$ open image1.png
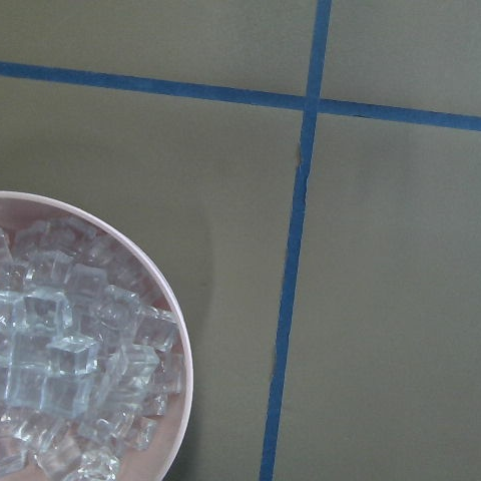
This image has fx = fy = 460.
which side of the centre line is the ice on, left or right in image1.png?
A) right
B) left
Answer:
B)
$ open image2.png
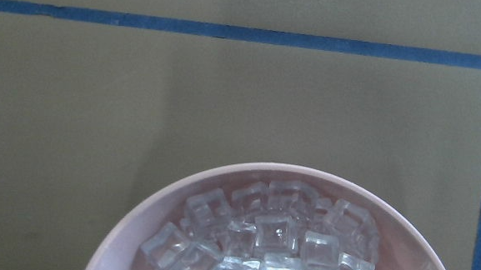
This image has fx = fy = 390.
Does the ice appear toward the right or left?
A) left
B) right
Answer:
A)
